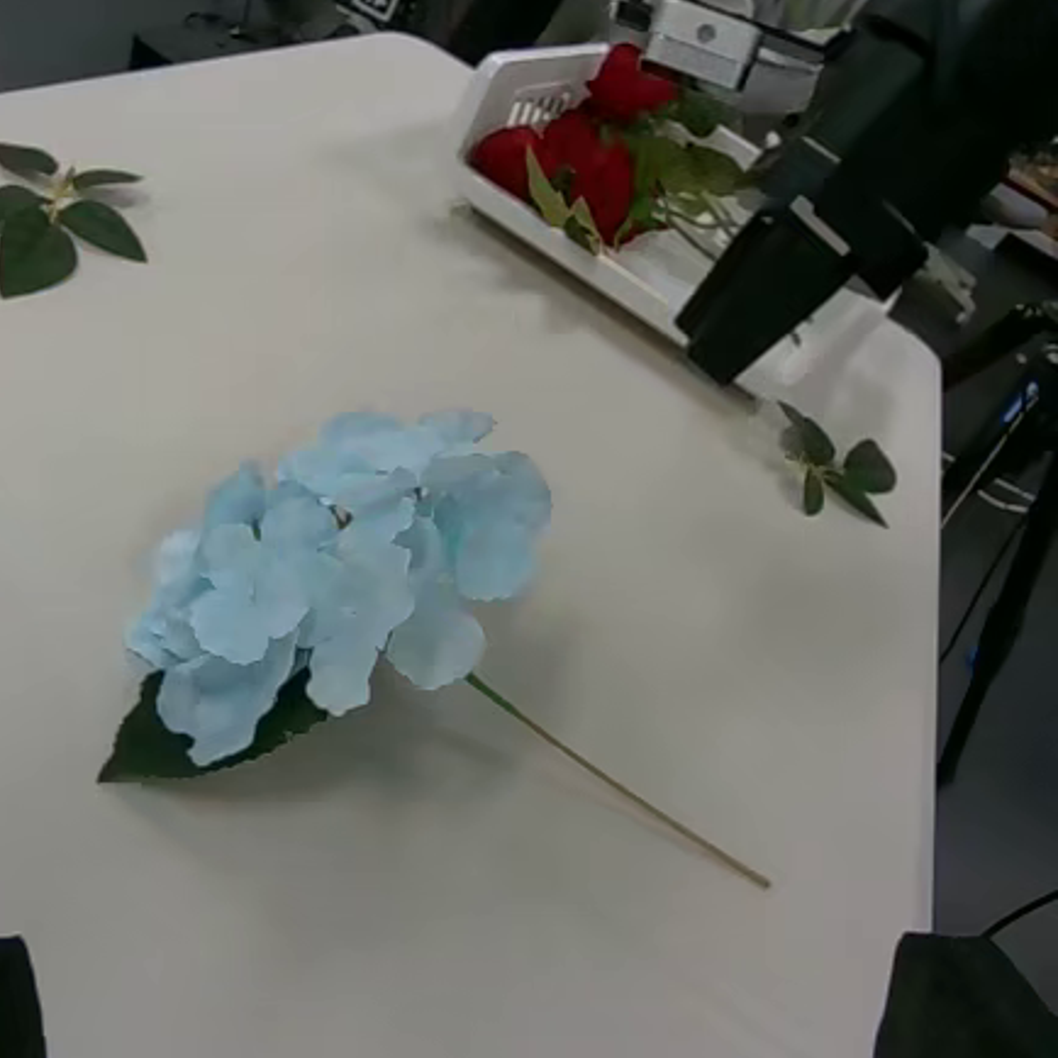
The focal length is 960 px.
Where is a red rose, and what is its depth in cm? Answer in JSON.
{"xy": [620, 91], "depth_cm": 86.2}
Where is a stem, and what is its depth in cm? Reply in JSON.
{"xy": [717, 856], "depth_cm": 41.8}
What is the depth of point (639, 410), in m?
0.682
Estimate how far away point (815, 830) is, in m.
0.452
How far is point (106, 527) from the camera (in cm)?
41.6
